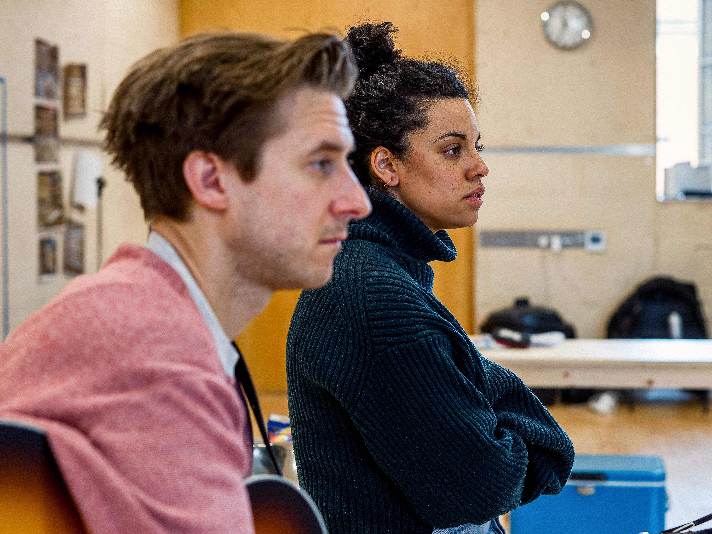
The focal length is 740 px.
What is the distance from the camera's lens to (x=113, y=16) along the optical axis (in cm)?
388

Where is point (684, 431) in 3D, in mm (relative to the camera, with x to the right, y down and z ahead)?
(1858, 933, 4144)

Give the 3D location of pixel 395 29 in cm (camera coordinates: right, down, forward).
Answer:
(7, -45, 141)

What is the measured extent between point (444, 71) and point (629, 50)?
3.90m

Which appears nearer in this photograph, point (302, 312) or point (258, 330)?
point (302, 312)

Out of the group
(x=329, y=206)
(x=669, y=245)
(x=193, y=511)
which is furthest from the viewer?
(x=669, y=245)

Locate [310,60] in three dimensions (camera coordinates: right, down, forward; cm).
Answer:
(-4, -20, 72)

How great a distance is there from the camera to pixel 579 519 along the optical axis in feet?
8.27

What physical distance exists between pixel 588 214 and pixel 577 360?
7.11 feet

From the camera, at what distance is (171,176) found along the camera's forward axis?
2.34 feet

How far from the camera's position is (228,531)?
1.87 feet

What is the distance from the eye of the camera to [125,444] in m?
0.56

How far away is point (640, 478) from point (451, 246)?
1491 millimetres

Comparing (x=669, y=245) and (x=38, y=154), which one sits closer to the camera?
(x=38, y=154)

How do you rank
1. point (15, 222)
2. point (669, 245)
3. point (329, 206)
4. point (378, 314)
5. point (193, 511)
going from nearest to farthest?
1. point (193, 511)
2. point (329, 206)
3. point (378, 314)
4. point (15, 222)
5. point (669, 245)

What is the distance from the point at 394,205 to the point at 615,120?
3.98 m

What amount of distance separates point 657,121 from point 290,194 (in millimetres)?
4786

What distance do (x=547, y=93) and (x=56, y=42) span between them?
2.99 meters

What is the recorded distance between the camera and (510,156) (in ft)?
16.0

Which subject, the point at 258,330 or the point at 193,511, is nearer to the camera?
the point at 193,511

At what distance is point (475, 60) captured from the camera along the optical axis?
4.89 m

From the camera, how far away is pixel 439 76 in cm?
132

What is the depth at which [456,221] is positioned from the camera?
1.36m
